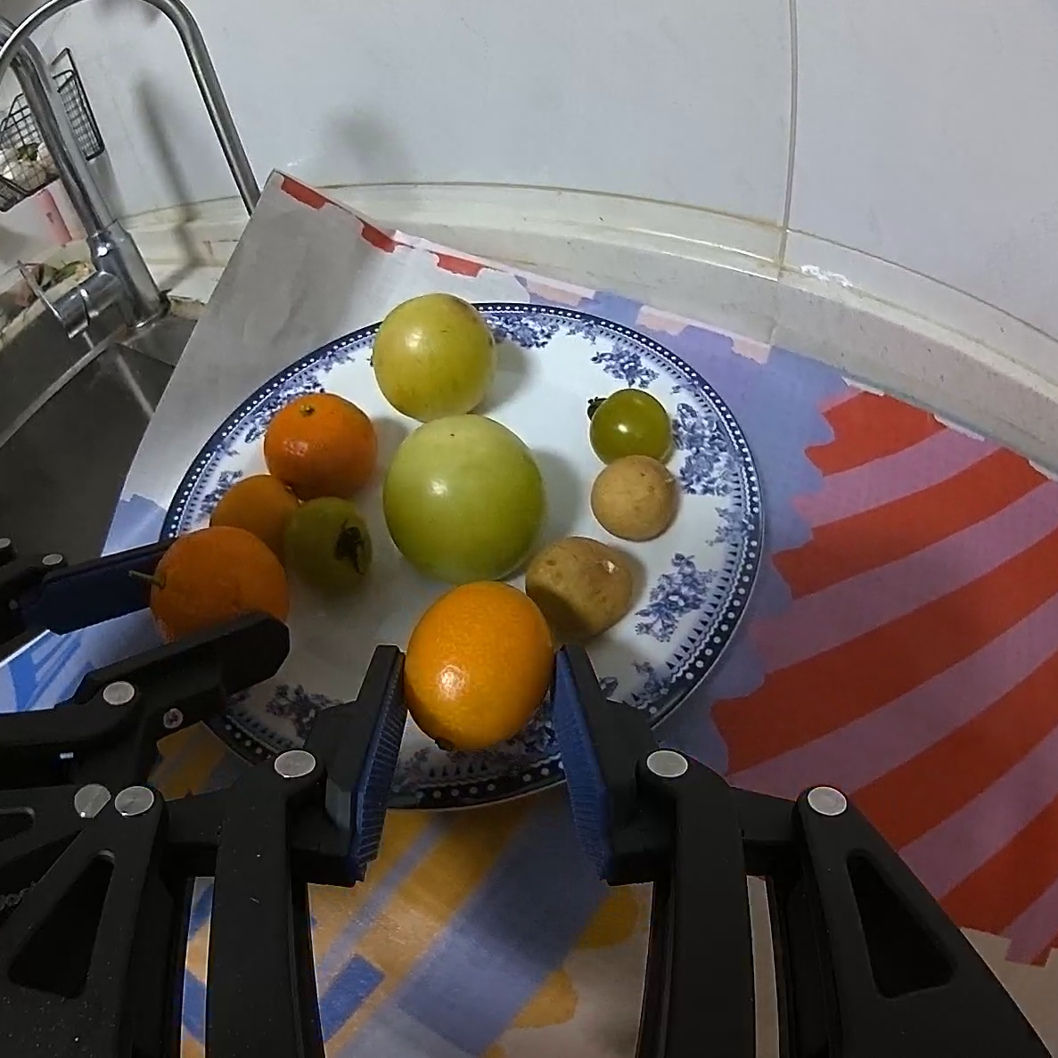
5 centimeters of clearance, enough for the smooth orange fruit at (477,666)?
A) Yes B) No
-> A)
